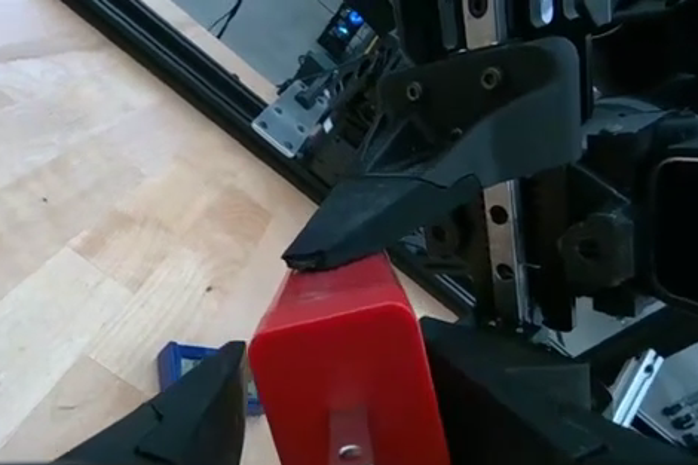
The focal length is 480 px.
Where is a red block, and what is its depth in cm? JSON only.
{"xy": [337, 349], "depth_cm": 7.6}
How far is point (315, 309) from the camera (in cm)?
8.0
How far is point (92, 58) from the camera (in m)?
0.398
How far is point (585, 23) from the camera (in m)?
0.121
